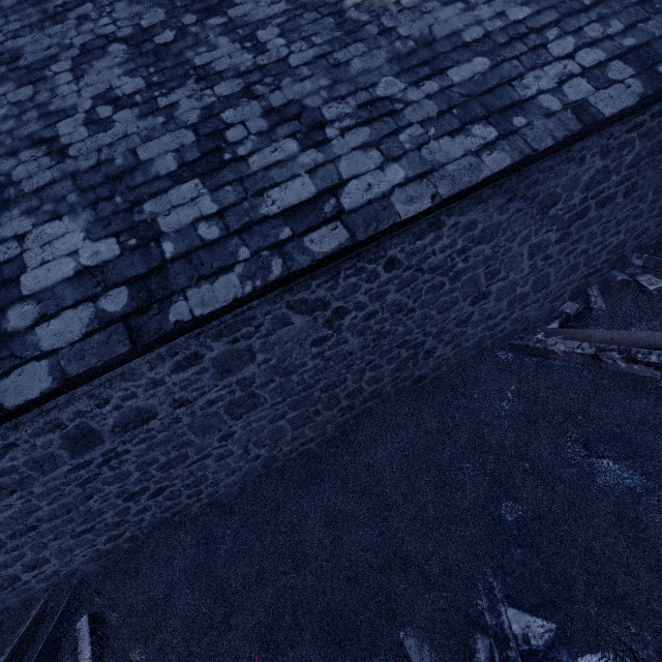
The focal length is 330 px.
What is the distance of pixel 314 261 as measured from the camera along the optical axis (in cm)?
330

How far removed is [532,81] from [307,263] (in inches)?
136

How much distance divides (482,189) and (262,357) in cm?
320

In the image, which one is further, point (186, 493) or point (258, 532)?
point (186, 493)

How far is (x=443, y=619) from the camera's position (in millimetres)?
2809

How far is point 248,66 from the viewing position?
3938 mm

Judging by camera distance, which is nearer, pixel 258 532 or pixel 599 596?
pixel 599 596

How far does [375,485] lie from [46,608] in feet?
14.2

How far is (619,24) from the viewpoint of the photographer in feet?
13.3

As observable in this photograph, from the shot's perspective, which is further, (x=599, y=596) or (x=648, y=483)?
(x=648, y=483)

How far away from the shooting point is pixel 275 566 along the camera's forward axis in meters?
3.59

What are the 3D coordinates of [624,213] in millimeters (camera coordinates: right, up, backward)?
(4222, 1690, -4766)

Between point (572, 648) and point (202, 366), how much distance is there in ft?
12.9

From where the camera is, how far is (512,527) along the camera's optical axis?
339cm

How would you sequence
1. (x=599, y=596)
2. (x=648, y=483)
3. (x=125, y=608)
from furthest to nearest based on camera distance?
(x=125, y=608) > (x=648, y=483) > (x=599, y=596)

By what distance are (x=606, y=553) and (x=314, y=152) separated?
4.59 meters

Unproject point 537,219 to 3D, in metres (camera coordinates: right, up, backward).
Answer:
(2.66, 1.44, -4.27)

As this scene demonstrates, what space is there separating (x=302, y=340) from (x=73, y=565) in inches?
163

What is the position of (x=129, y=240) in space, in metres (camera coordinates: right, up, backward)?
(-2.05, 0.92, -3.37)

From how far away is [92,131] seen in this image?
371 centimetres

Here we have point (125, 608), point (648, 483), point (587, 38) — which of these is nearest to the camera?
point (648, 483)

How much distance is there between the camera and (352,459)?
4309 mm

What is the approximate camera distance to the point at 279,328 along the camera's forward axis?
3713mm
